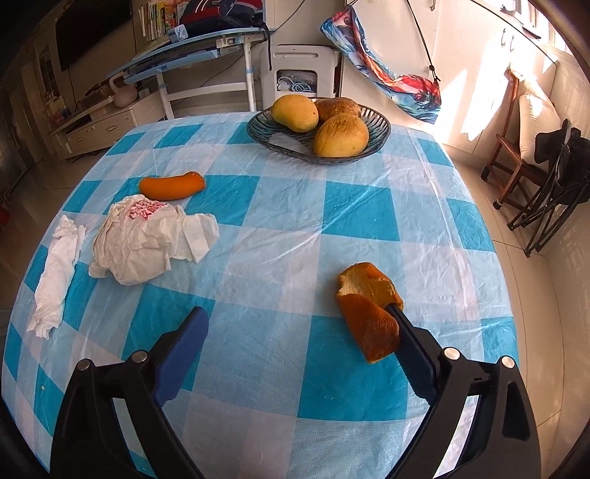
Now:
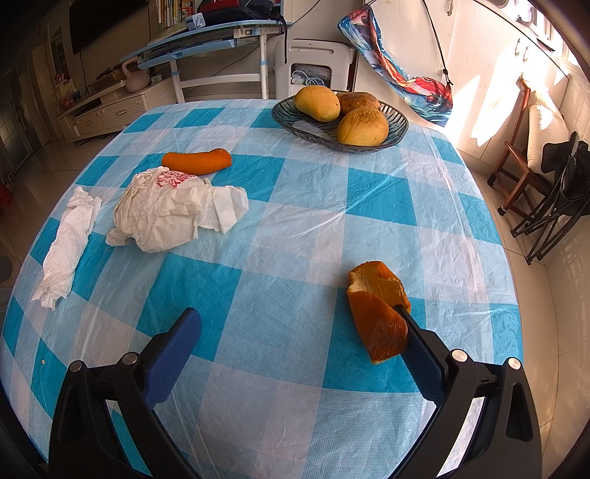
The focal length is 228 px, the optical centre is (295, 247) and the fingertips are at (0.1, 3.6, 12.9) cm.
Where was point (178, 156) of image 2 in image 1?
[153, 182]
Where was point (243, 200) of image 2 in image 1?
[213, 228]
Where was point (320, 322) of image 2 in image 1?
[293, 352]
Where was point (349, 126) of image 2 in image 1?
[326, 136]
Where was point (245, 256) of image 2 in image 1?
[217, 286]
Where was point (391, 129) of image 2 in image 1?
[372, 135]
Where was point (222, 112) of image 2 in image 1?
[200, 129]
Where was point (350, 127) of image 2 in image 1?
[327, 137]
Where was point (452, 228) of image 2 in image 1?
[439, 239]
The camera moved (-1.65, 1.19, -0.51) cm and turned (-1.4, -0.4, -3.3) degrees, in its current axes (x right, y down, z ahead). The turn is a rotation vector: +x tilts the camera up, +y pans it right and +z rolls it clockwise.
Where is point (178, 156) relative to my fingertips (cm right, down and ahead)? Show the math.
In image 1: (153, 182)
Lens distortion: too large to triangulate
Depth ~ 17.3 cm
Right of the camera ~ -10.5 cm
Down from the camera ~ -8.1 cm
Offset = (right, down, depth) - fingertips = (-10.5, -8.1, 17.3) - (0.1, 3.6, 12.9) = (-10.6, -11.7, 4.4) cm
Between the fingers? no
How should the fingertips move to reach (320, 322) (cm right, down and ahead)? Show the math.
In image 1: (293, 352)
Lens distortion: small
Without the rotation = (293, 352) rotated by (1.4, 0.4, 3.3) degrees = (289, 345)
Shift in x = 289 - 320 = -31 px
Pixels from centre = 289 - 295 = -6 px
Depth = (focal length * move right - pixels from centre * move ahead) / shift = (228 * (-1.65) - (-6) * (-0.51)) / (-31) = (-376.2 - 3.06) / (-31) = -379.26 / (-31) = 12.2 cm
Right of the camera ~ 1.4 cm
Down from the camera ~ 4.2 cm
Offset = (right, down, depth) - fingertips = (1.4, 4.2, 12.2) - (0.1, 3.6, 12.9) = (1.3, 0.6, -0.7) cm
Between the fingers? yes
